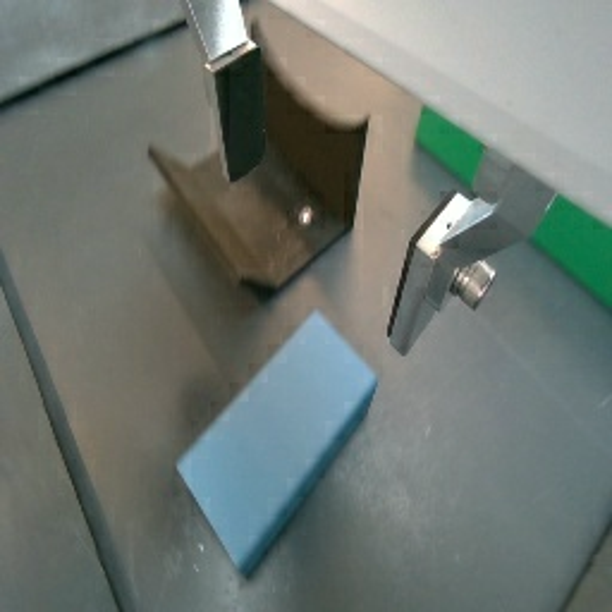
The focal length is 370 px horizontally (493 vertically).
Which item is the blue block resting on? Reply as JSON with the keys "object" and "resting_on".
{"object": "blue block", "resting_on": "grey metal surface"}
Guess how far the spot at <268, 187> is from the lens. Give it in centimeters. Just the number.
30.1
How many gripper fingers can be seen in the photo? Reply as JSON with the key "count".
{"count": 2}
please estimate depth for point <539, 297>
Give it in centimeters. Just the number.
26.7
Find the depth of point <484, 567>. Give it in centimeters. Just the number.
19.3
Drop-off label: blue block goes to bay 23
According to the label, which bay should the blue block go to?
Bay 23
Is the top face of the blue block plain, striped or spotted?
Plain
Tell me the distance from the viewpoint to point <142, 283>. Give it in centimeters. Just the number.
26.8
